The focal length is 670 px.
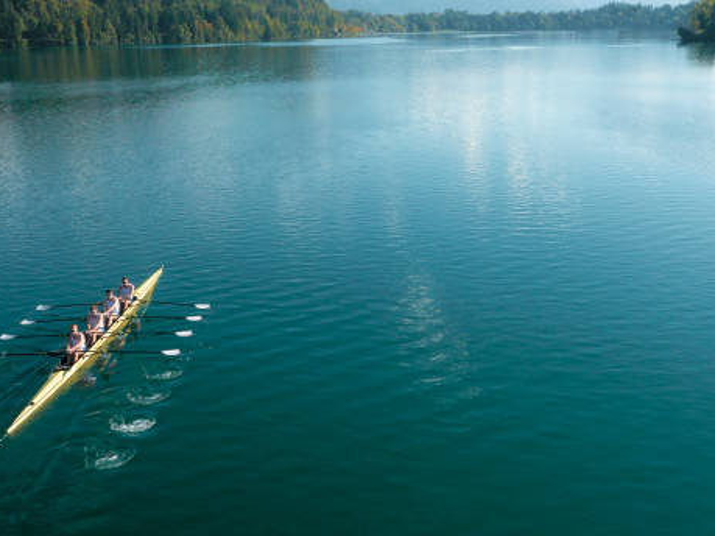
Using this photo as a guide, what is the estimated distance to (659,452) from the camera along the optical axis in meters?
25.2

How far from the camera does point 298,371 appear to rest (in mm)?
30905

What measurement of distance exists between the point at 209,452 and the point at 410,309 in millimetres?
15280

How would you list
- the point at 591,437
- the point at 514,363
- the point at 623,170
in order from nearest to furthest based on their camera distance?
the point at 591,437 → the point at 514,363 → the point at 623,170

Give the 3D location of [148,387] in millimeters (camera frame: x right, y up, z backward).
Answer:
(-9259, -5286, -29555)

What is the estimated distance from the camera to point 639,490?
23299 millimetres

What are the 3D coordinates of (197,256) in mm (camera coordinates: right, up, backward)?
(-10967, 798, -45581)

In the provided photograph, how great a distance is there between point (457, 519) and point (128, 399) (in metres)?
14.8

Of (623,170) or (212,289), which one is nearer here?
(212,289)

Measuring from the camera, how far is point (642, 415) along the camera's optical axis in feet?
90.1

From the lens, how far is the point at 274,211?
5532 centimetres

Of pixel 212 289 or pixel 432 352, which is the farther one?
pixel 212 289

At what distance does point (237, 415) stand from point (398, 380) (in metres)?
7.23

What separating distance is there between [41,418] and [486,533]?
17.6 m

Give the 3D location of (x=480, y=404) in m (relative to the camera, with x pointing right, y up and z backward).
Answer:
(5.18, -5.74, -28.24)

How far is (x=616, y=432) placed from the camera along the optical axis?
2638cm

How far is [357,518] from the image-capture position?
2203 centimetres

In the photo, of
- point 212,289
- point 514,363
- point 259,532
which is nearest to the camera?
point 259,532

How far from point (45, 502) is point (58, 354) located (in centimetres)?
863

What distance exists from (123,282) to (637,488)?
86.8ft

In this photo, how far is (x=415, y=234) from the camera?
49.4 meters

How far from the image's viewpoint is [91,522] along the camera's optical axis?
21.6 metres
